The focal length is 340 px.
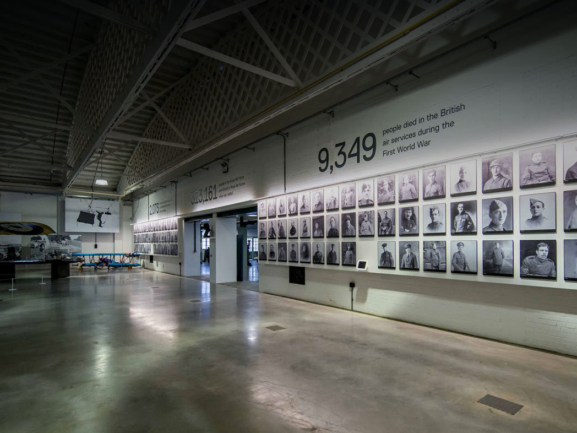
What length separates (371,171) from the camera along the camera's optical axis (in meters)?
6.95

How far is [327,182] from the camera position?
8.20 meters

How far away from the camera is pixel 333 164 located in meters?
8.04

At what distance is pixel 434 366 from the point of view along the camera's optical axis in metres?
4.09

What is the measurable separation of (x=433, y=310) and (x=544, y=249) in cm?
223

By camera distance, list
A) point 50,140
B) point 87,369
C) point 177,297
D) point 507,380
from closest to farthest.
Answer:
point 507,380 → point 87,369 → point 177,297 → point 50,140

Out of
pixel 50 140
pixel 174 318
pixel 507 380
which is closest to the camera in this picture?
pixel 507 380

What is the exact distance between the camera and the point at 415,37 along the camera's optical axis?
15.4 feet

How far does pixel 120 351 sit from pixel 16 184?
21880 mm

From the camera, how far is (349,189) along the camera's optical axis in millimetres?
7403

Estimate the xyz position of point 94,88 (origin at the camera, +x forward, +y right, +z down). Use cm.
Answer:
(1286, -665, -452)

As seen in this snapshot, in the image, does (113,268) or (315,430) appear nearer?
(315,430)

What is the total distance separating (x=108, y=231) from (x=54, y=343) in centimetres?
2129

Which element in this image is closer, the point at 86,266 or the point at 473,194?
the point at 473,194

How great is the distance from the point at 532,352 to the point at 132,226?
2599 cm

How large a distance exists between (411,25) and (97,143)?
10.8 m

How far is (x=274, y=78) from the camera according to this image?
707cm

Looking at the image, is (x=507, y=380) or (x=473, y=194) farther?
(x=473, y=194)

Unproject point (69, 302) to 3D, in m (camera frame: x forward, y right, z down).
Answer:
(10.38, -5.88, 2.34)

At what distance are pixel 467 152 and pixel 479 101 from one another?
2.69 feet

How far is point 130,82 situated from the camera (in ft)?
25.6

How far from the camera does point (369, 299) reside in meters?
7.20

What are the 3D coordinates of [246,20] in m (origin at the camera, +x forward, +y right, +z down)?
(9.42, -1.07, -5.39)
